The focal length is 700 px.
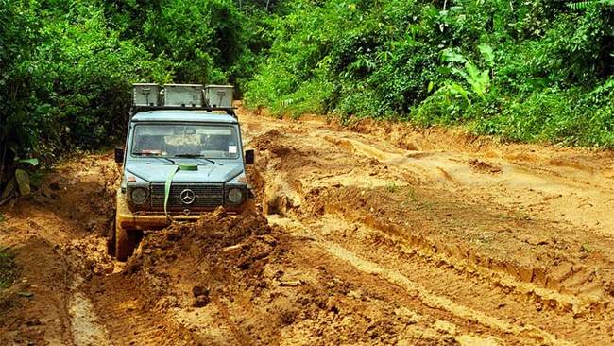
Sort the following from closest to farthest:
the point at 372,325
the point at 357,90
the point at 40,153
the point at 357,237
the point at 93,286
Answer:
1. the point at 372,325
2. the point at 93,286
3. the point at 357,237
4. the point at 40,153
5. the point at 357,90

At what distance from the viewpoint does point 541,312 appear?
20.9ft

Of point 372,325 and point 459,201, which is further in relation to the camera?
point 459,201

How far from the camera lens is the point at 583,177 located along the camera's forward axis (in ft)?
37.3

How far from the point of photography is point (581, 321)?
603 centimetres

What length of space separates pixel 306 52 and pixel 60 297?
2223cm

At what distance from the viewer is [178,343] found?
19.9 feet

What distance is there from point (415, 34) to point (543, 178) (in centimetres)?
1106

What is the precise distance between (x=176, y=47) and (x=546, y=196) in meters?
24.1

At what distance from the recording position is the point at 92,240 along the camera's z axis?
32.9ft

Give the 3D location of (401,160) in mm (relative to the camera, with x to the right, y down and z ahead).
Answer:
(1918, -258, 14133)

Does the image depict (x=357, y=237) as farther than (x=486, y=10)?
No

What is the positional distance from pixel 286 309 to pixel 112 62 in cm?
1378

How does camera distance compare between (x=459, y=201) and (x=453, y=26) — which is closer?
(x=459, y=201)

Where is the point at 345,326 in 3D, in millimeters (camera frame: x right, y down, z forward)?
(323, 1294, 5898)

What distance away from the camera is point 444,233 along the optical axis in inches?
336

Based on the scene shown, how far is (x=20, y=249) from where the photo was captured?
8875mm

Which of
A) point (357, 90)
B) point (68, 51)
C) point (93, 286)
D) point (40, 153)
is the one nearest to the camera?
point (93, 286)

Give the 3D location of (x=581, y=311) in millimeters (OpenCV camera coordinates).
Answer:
(2430, 1225, 6195)

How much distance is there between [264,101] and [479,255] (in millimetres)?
23426

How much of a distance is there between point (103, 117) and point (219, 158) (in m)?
9.29

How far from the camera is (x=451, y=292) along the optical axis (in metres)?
7.07

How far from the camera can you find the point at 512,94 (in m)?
16.2
